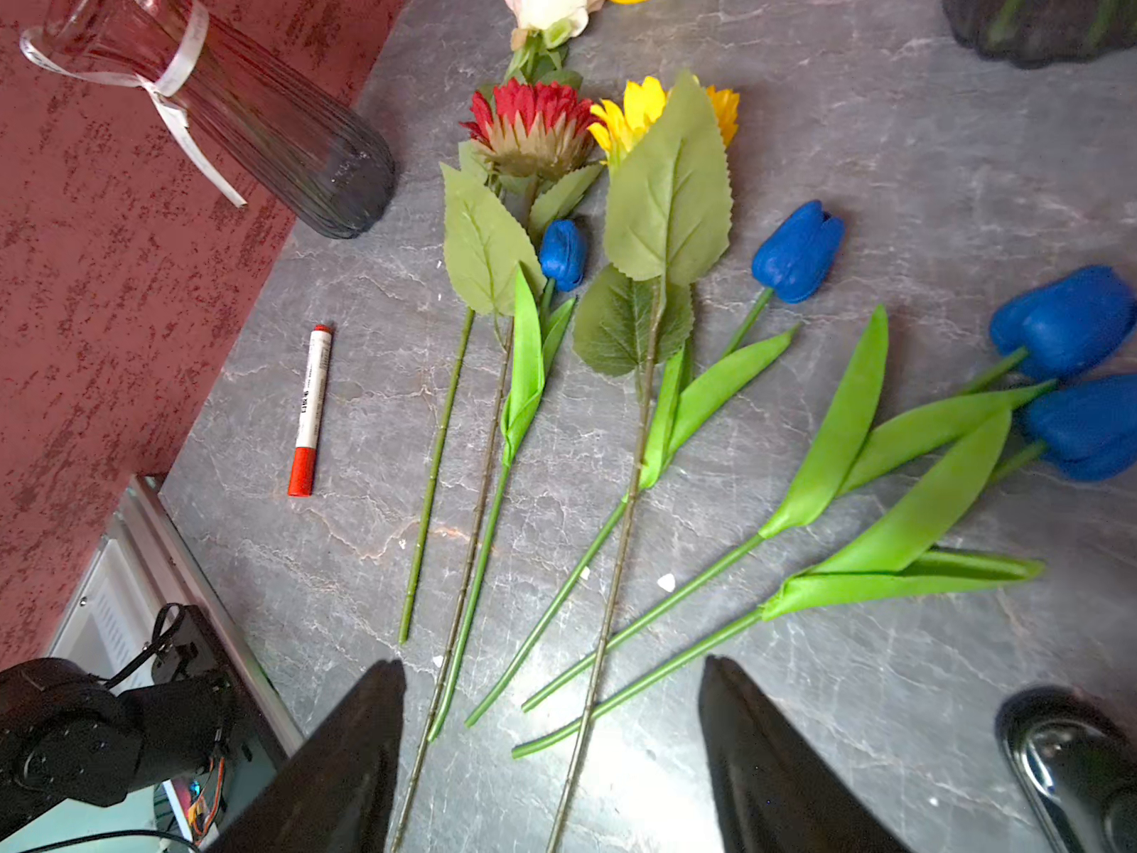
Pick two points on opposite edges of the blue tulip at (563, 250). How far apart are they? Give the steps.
Actual span ~ 4.3 cm
Edges: (557, 288), (569, 219)
Span in pixels = sqrt((569 - 557)**2 + (288 - 219)**2) = 70 px
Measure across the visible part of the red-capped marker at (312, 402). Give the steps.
Actual span ~ 14.2 cm
Edges: (299, 496), (324, 325)
Span in pixels = sqrt((324 - 299)**2 + (496 - 325)**2) = 173 px
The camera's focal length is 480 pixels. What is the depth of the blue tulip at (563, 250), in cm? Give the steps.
Distance = focal length * actual span / span in pixels = 480 * 4.3 / 70 = 29.5 cm
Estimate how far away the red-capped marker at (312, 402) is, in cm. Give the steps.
Distance = focal length * actual span / span in pixels = 480 * 14.2 / 173 = 39.4 cm
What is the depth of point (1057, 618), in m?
0.19
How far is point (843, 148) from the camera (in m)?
0.27
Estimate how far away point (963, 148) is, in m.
0.24
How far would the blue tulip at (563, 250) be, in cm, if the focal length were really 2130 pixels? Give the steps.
Distance = focal length * actual span / span in pixels = 2130 * 4.3 / 70 = 130.8 cm
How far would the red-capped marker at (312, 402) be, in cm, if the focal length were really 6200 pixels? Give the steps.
Distance = focal length * actual span / span in pixels = 6200 * 14.2 / 173 = 508.9 cm
